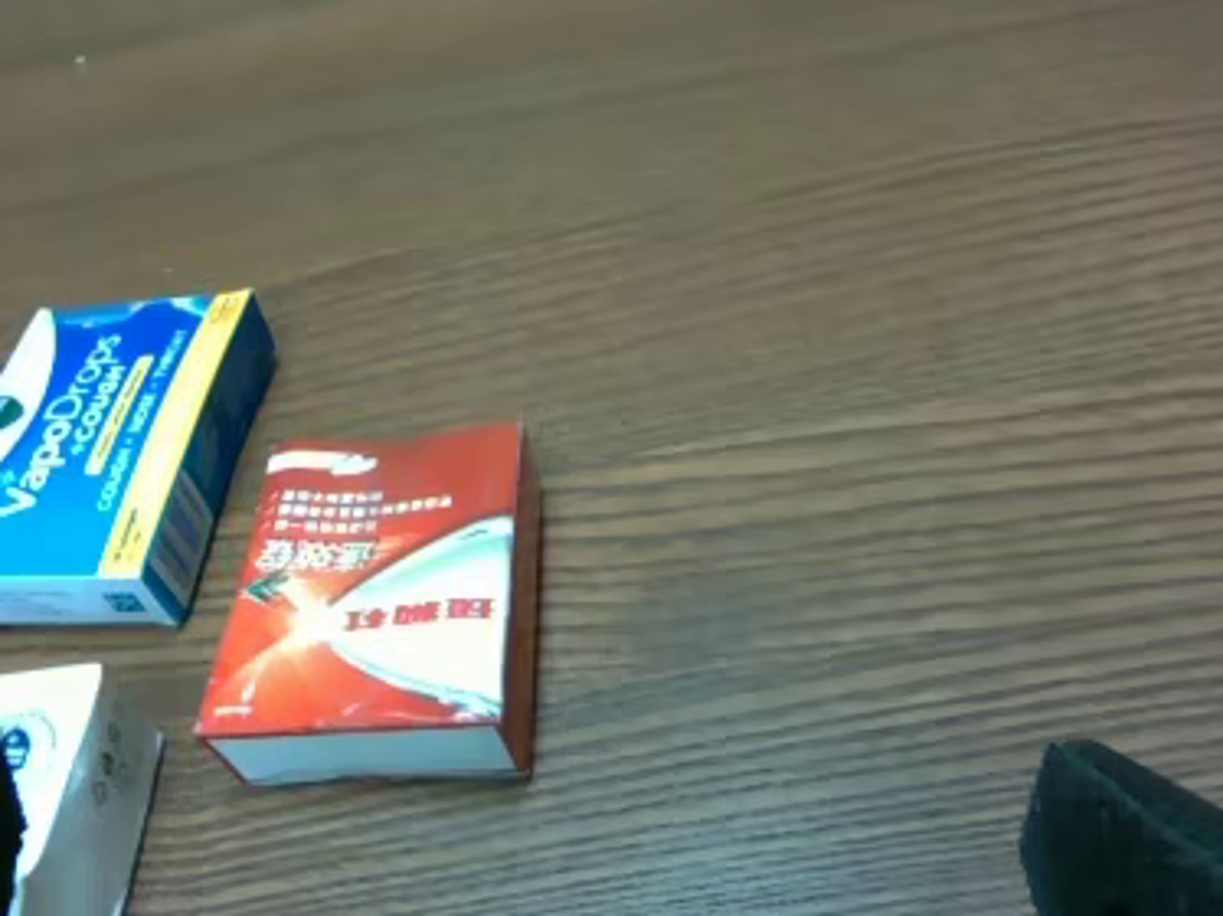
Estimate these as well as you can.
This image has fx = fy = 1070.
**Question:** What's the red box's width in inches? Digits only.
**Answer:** 2.9

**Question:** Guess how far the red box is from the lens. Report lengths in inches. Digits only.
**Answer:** 9.3

